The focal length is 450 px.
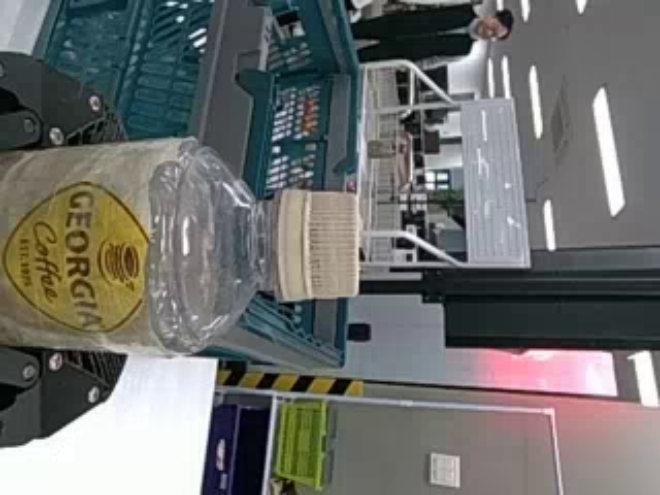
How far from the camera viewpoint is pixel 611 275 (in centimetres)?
141.7

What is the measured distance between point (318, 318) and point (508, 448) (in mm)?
1783

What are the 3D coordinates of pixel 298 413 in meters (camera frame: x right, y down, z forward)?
(-0.141, 0.712, 1.914)

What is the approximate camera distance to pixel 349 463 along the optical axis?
2.06 meters

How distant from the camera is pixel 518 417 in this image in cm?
199.0

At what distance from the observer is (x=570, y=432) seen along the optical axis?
1.94m

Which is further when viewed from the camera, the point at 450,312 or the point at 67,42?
the point at 450,312

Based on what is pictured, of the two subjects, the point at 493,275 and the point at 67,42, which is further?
the point at 493,275

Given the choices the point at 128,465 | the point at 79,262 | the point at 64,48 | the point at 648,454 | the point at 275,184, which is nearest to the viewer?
the point at 79,262

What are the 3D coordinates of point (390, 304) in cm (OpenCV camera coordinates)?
(29.8, 28.4, 227.2)

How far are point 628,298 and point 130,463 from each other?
4.685ft

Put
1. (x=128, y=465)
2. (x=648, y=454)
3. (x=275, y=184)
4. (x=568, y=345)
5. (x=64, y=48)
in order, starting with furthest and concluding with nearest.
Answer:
(x=648, y=454) → (x=568, y=345) → (x=275, y=184) → (x=128, y=465) → (x=64, y=48)

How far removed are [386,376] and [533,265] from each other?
95.0cm

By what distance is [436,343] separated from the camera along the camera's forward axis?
217.4cm

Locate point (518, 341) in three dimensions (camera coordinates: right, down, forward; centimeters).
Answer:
(60.6, 30.4, 149.7)

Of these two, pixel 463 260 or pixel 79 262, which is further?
pixel 463 260

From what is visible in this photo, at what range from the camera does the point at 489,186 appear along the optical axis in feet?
5.32

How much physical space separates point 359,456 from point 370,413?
0.643 ft

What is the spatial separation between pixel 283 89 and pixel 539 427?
6.190ft

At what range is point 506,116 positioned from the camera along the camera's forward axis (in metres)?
1.71

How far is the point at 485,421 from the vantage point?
2.01m

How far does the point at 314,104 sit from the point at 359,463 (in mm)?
1848

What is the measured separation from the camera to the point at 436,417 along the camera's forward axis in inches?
80.86
